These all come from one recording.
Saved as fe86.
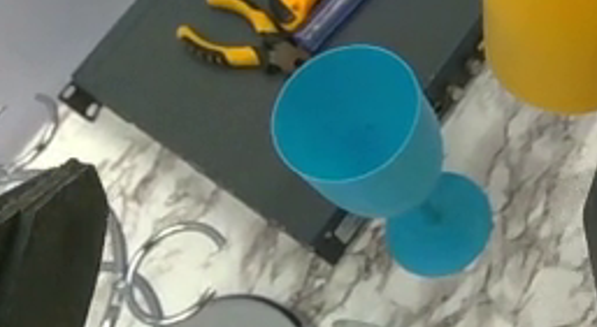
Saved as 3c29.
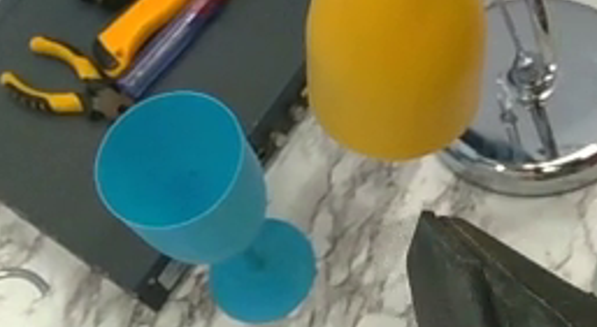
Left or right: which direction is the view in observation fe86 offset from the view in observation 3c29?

left

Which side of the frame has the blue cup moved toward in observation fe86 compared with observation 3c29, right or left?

right

